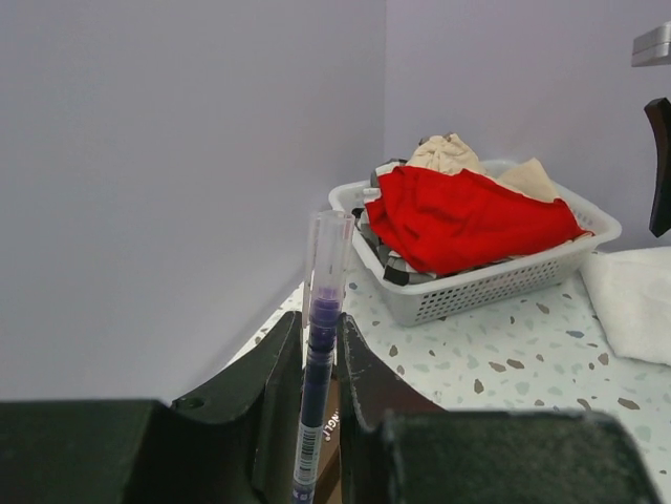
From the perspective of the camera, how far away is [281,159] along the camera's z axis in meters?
0.526

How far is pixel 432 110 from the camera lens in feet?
2.406

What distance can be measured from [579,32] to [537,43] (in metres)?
0.055

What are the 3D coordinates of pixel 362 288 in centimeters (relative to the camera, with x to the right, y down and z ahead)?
(3.0, 4.9, 61.1)

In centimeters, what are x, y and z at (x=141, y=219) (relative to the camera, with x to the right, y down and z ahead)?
(-18.0, -3.2, 36.3)

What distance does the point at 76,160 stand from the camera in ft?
0.986

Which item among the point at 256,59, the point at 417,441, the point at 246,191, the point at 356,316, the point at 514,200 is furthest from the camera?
the point at 356,316

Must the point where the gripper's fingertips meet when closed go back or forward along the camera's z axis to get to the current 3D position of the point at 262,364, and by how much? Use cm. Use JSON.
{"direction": "back", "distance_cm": 5.4}

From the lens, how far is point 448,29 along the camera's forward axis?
2.141 ft

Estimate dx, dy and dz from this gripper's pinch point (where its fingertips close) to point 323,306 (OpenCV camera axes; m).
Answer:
(0.001, -0.005, 0.008)

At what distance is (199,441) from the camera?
0.043 m

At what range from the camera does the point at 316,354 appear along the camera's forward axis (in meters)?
0.154

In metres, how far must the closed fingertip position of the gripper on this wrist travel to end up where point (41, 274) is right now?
0.261

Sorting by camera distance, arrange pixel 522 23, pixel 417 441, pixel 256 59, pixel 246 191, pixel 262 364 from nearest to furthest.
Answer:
1. pixel 417 441
2. pixel 262 364
3. pixel 256 59
4. pixel 246 191
5. pixel 522 23

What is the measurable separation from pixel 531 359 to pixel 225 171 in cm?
42.2

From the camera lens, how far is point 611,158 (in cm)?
63.7

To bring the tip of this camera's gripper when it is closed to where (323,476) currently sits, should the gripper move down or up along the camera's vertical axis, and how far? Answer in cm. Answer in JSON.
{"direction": "down", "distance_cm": 12.4}

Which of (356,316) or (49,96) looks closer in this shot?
(49,96)

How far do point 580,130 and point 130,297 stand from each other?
672mm

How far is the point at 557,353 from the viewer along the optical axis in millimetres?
503

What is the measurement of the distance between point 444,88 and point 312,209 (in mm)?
319

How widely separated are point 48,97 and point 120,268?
0.471 feet

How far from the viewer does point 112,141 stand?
322mm

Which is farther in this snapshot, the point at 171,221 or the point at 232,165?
the point at 232,165

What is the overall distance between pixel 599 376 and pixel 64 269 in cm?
55.6

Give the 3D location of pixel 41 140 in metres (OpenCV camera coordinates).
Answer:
(-0.206, -0.079, 0.277)

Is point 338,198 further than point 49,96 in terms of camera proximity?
Yes
